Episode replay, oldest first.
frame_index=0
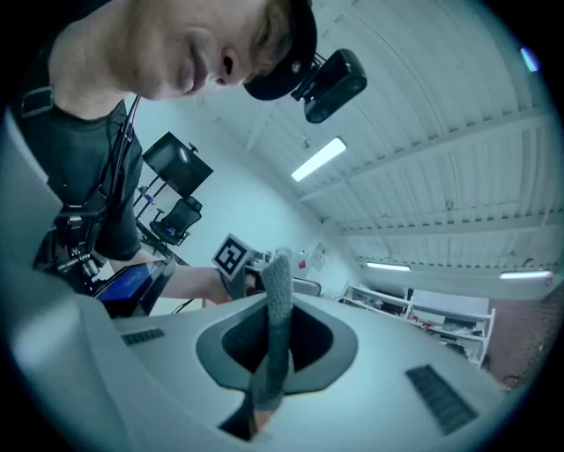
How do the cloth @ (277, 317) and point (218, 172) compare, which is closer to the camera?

The cloth @ (277, 317)

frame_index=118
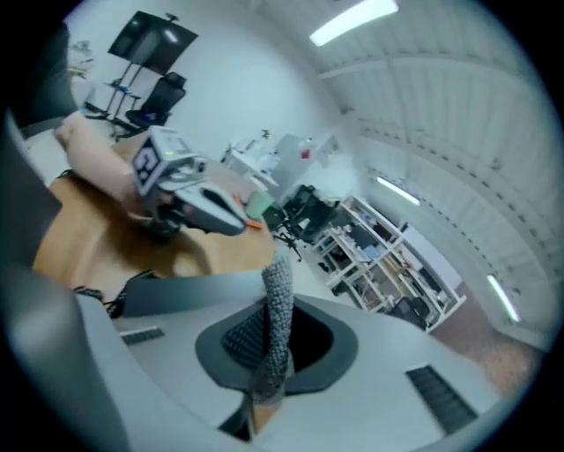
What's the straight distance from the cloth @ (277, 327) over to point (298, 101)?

289 centimeters

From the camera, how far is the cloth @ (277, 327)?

8 centimeters

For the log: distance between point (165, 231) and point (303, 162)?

243 centimeters

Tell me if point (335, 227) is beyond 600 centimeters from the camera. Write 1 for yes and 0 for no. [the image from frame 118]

0

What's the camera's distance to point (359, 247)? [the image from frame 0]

363 centimeters

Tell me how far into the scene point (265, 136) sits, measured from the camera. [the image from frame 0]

236 centimeters

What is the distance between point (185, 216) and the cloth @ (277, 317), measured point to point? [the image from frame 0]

259 centimeters

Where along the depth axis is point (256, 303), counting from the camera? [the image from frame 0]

8 centimeters

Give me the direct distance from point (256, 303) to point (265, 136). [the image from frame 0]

294 centimeters

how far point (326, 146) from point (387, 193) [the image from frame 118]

259 centimeters

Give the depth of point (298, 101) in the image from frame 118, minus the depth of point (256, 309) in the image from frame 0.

178 centimeters

